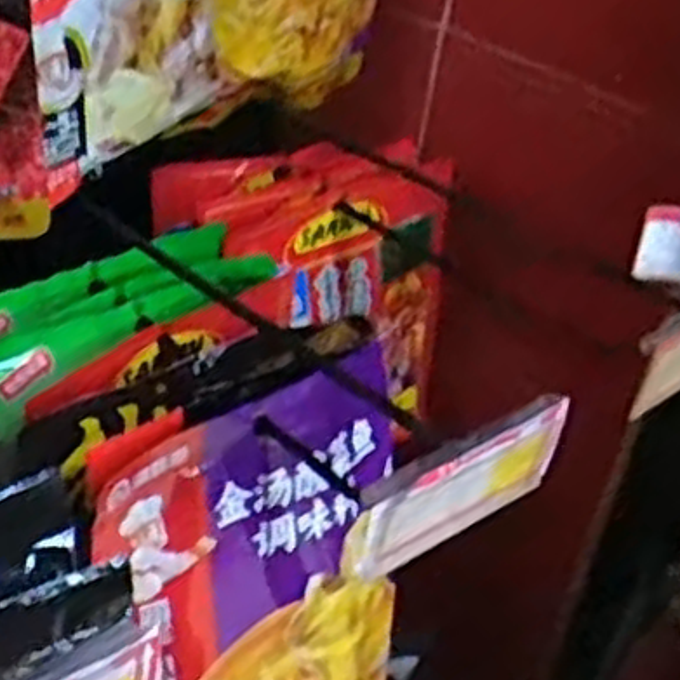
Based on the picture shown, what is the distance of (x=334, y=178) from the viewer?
712 mm

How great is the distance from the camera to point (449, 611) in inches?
33.08

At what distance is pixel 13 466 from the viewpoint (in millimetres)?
499

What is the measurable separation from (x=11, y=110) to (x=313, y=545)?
250mm

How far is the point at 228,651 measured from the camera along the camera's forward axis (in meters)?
0.549

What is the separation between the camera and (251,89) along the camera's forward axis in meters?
0.675

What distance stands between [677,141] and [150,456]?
37.4 centimetres

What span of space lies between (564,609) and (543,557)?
41mm

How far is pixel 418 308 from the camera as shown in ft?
2.502

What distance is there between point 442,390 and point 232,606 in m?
0.300

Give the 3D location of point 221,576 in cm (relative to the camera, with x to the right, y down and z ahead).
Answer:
(-5.5, 11.1, 53.3)

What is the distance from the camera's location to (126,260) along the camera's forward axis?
57.2cm

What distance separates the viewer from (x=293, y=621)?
567mm

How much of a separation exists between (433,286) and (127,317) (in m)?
0.242

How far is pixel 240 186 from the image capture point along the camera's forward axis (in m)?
0.725

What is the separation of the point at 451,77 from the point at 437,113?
2.5cm

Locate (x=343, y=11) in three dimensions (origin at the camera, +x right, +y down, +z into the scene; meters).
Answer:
(0.000, -0.192, 0.690)

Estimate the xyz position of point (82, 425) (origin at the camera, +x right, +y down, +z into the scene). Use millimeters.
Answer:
(-116, 38, 510)
